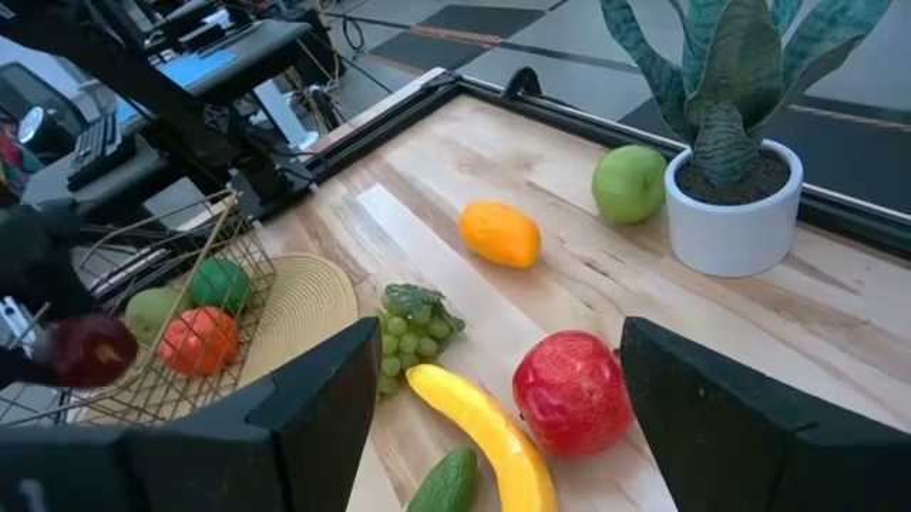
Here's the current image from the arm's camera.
distance from camera to the green cucumber at [437, 485], in m?
around 0.312 m
How far ahead of the fingertips is the orange-yellow fruit at [501, 235], measured along the gripper's pointing direction, in m?
around 0.332 m
Compute the lateral displacement of the green apple at [628, 182] from the center of the fingertips. In m, please.
right by 0.142 m
Is 0.3 m more than the distance from the fingertips to the red apple at [571, 397]?
yes
Find: distance between gripper tips and the yellow banana at [447, 391]. In m, please.
around 0.263 m
what's the forward distance to the green apple at [628, 182] from the fingertips along the tool axis
In m, please.
around 0.325 m
Where's the green cucumber at [437, 485] relative to the claw, left or right?
left
As seen by the hand camera, should the hand move up or down to line up on the green cucumber at [437, 485]?
down
